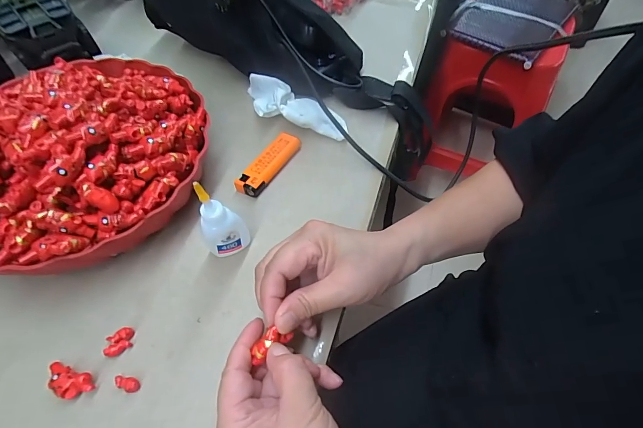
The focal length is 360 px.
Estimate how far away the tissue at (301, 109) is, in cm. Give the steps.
Opposite edges: (253, 108), (344, 137)
Actual span ≈ 10.2 cm
Apparent span = √((344 − 253)² + (137 − 108)²) = 96 px
Distance from the camera = focal length × actual span / apparent span = 360 × 10.2 / 96 = 38.2 cm
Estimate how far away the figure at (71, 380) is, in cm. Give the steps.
Opposite edges: (47, 383), (95, 383)
Actual span ≈ 3.4 cm
Apparent span = 95 − 47 = 48 px
Distance from the camera = focal length × actual span / apparent span = 360 × 3.4 / 48 = 25.5 cm
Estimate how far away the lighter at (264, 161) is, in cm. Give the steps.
Opposite edges: (294, 136), (241, 193)
Actual span ≈ 7.6 cm
Apparent span = √((294 − 241)² + (193 − 136)²) = 78 px
Distance from the camera = focal length × actual span / apparent span = 360 × 7.6 / 78 = 35.1 cm
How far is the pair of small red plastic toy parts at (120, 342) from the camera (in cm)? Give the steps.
Opposite edges: (102, 353), (135, 331)
Actual span ≈ 2.9 cm
Apparent span = √((135 − 102)² + (353 − 331)²) = 40 px
Distance from the camera = focal length × actual span / apparent span = 360 × 2.9 / 40 = 26.1 cm
